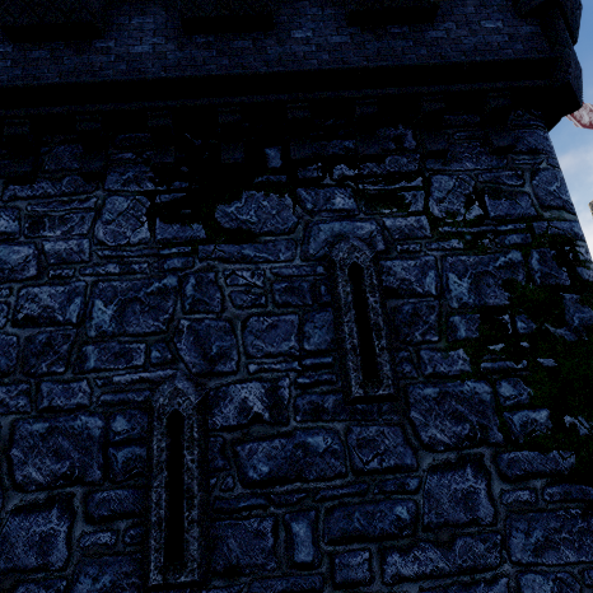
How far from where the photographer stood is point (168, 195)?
573cm

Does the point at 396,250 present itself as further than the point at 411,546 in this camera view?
Yes

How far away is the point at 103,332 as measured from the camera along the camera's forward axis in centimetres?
519

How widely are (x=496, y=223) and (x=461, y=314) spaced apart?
58.8 inches

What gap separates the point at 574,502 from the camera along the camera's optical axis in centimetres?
479

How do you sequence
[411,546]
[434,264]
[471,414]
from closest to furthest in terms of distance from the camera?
[411,546], [471,414], [434,264]

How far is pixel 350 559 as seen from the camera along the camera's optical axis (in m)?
4.60

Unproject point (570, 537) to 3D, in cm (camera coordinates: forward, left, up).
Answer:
(469, -303, -265)

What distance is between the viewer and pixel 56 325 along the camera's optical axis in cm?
521

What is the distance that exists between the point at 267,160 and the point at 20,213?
11.6 ft

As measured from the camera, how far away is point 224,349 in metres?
5.17

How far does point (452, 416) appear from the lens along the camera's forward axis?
16.4 ft

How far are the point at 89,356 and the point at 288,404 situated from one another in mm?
2529

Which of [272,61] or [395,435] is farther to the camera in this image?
[272,61]

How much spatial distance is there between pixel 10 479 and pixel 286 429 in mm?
3154

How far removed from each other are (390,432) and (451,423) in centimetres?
75

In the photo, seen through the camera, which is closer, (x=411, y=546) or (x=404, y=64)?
(x=411, y=546)

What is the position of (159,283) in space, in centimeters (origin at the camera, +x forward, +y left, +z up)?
(538, 181, 19)

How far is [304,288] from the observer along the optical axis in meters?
5.40

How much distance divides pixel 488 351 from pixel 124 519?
15.4 ft

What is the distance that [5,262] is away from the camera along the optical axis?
213 inches

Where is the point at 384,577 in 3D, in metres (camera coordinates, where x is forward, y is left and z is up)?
(4.56, -0.94, -2.98)

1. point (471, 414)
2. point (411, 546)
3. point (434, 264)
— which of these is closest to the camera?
point (411, 546)
